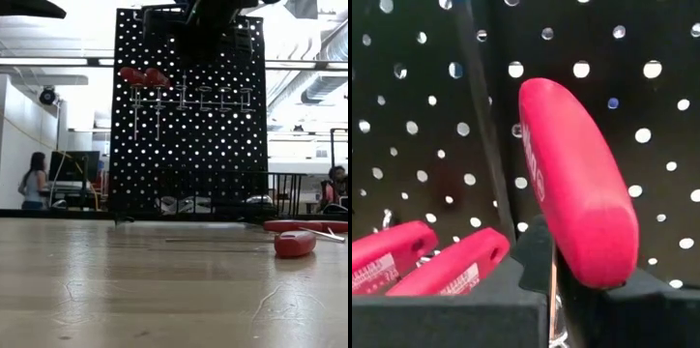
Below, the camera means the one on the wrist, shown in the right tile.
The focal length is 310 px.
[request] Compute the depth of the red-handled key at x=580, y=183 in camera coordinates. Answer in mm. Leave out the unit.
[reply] 64
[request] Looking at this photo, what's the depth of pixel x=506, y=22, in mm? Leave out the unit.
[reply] 115
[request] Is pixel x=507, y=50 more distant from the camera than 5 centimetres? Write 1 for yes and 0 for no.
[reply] 1
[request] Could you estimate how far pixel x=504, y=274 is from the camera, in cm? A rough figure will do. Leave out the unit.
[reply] 6
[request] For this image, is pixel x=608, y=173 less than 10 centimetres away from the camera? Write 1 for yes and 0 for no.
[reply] 1
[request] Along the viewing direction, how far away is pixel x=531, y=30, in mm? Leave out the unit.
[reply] 114
